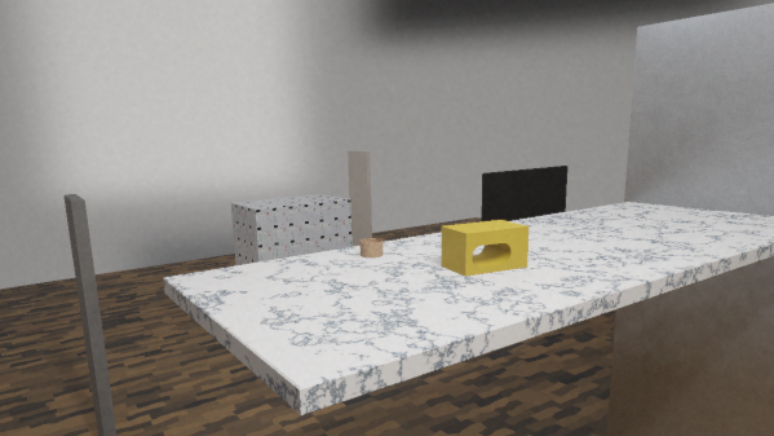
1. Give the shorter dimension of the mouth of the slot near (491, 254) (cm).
3.6
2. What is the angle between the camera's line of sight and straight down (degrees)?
81
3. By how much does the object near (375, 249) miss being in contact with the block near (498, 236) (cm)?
13.3
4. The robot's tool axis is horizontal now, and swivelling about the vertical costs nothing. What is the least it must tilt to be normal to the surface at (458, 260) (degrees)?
0
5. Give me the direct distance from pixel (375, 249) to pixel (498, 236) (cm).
23.8
